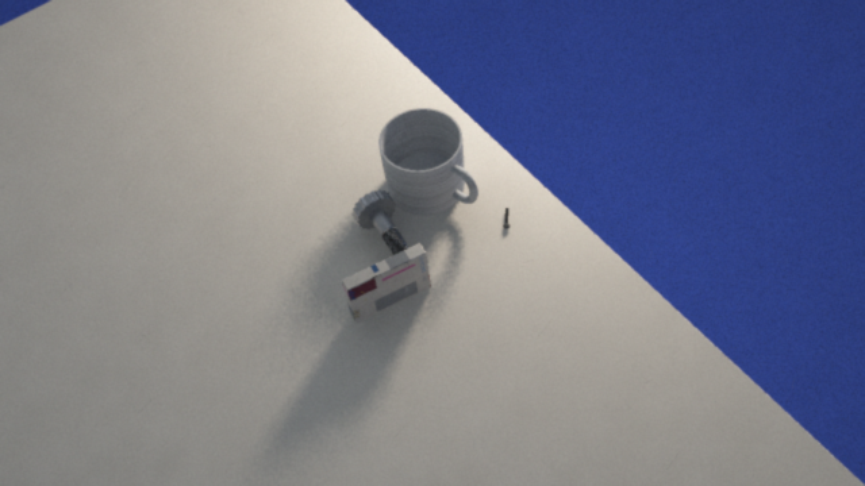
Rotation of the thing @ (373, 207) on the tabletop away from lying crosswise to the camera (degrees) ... 61
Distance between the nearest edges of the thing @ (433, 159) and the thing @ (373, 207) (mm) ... 6
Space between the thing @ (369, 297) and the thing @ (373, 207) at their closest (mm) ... 12
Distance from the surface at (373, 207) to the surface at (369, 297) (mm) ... 116
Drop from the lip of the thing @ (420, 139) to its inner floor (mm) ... 73
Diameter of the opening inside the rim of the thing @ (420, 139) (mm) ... 88
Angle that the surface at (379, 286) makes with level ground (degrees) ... 90
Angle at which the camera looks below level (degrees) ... 55
